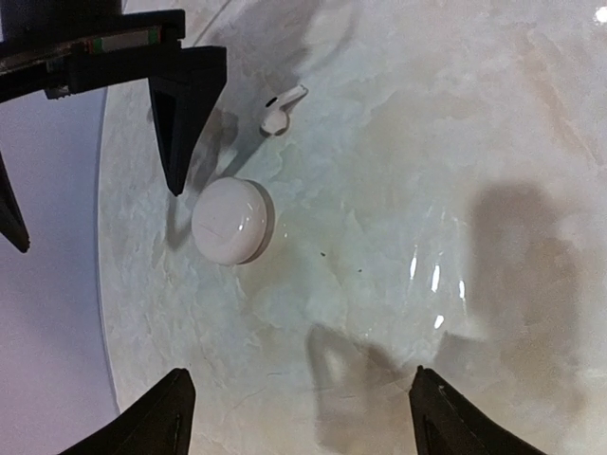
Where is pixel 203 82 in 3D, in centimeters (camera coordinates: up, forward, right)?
(6.2, 13.0, -4.3)

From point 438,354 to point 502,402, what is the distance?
3.9cm

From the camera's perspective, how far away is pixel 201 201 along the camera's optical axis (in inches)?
7.24

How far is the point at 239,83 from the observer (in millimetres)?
206

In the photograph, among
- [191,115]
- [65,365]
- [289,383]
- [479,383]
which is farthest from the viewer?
[65,365]

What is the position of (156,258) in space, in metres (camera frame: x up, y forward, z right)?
(-0.027, 0.230, -0.110)

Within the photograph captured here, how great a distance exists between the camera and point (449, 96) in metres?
0.136

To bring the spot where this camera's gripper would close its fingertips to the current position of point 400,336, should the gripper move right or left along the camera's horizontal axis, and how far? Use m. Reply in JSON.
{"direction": "right", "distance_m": 0.045}

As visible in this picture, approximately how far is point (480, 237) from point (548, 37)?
11.0cm

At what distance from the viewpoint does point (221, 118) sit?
20.9cm

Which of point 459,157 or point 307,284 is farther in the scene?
point 307,284

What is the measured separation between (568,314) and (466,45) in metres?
0.135

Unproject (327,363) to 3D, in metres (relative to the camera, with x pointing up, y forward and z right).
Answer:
(-0.071, 0.153, 0.014)

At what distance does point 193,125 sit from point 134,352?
20.6 centimetres

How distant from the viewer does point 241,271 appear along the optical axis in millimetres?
186

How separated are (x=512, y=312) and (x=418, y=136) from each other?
9.1cm

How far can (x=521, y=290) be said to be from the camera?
0.368ft

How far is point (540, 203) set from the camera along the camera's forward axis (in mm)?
111

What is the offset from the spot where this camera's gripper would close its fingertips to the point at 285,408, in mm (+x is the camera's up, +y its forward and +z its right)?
(-51, 69, -9)

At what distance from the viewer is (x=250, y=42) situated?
0.206m

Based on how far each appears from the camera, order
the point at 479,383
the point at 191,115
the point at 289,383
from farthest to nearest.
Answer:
the point at 289,383 → the point at 191,115 → the point at 479,383

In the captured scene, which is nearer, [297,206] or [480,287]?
[480,287]

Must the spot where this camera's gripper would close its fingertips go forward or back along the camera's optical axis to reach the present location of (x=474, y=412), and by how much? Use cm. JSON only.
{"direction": "back", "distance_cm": 3.2}

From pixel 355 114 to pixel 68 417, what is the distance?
37.8 centimetres

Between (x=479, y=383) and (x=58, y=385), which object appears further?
(x=58, y=385)

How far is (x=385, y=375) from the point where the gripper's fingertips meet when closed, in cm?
6.3

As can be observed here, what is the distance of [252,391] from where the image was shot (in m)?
0.173
